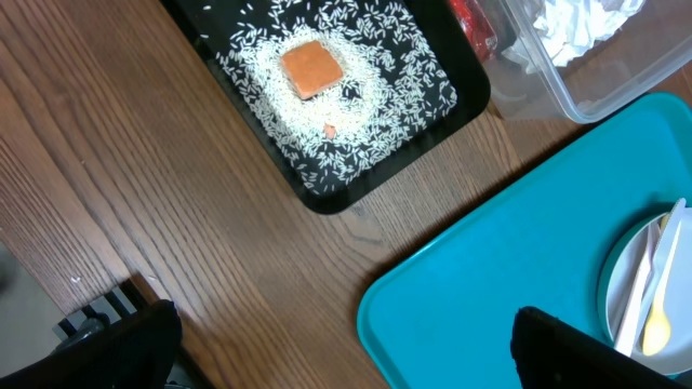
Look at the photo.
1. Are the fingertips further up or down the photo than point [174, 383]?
Up
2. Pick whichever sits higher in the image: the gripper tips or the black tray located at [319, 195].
The black tray located at [319, 195]
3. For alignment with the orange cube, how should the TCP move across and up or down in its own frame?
Left 2.7 cm, up 4.2 cm
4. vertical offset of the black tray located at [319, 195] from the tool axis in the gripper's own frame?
Down 6.7 cm
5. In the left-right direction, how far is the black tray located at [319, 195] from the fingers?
Left 2.5 cm
